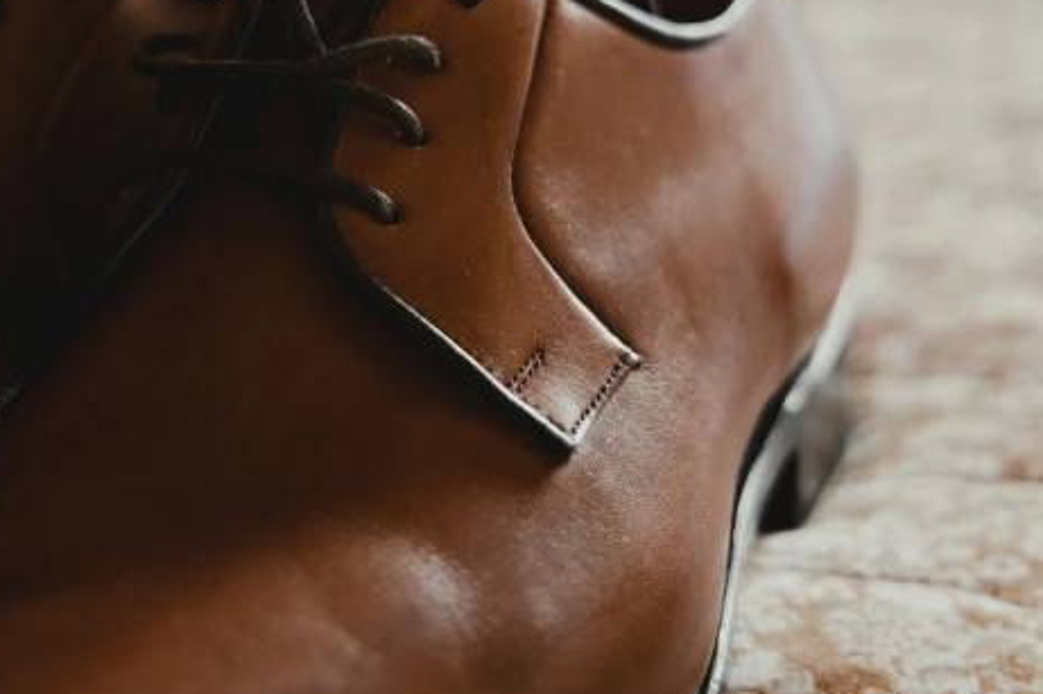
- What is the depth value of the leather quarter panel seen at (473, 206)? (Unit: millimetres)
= 454
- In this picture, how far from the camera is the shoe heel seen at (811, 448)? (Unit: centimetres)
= 52.7
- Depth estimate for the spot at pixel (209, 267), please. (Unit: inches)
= 18.0
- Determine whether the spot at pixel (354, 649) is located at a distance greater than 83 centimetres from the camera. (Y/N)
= N.
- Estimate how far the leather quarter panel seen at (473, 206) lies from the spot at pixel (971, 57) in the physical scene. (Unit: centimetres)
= 28.3
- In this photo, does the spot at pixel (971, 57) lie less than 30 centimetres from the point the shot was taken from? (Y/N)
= N.
